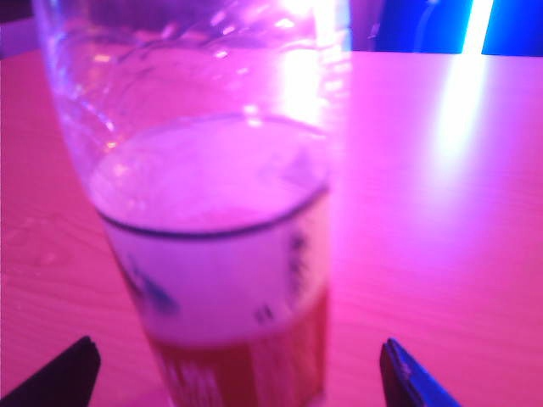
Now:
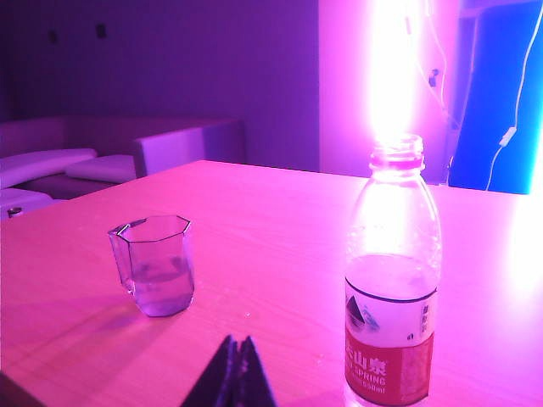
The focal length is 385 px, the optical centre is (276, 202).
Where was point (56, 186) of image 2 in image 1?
out of view
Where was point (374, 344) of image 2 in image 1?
[181, 338]
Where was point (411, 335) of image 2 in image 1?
[263, 309]
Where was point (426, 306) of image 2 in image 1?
[297, 236]
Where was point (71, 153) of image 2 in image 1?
out of view
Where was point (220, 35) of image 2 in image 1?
out of view
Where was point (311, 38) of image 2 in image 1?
out of view
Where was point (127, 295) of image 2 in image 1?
out of view
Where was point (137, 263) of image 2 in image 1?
out of view
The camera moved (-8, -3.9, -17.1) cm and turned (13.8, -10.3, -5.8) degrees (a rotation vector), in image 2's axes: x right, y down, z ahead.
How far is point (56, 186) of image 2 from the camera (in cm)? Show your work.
Match in image 1: out of view, so can't triangulate
Depth ≈ 252.5 cm
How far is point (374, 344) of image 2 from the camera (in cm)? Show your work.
Match in image 1: (181, 338)
Lens distortion: small
Without the rotation = (181, 338) rotated by (-13.8, 10.3, 5.8) degrees = (226, 439)
Shift in x = 226 - 374 = -148 px
Pixels from centre = 226 - 276 = -50 px
Depth = (focal length · move right - pixels from centre · move ahead) / shift = (385 · (-8) - (-50) · (-17.1)) / (-148) = (-3080 - 855) / (-148) = -3935 / (-148) = 26.6 cm
